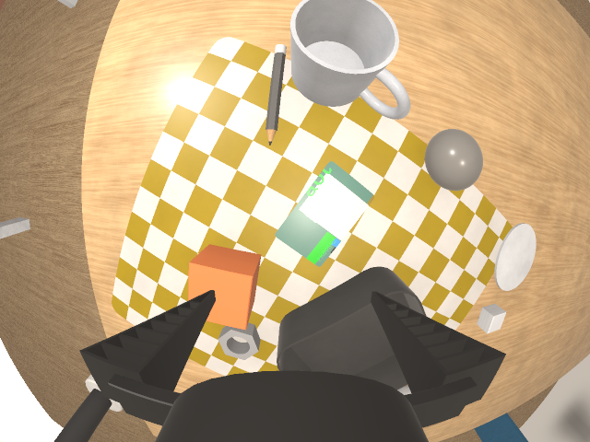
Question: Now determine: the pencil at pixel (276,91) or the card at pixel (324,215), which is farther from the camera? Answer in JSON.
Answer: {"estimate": "card"}

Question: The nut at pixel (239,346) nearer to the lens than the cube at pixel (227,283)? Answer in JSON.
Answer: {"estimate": false}

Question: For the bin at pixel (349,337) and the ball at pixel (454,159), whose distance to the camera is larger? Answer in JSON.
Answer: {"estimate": "bin"}

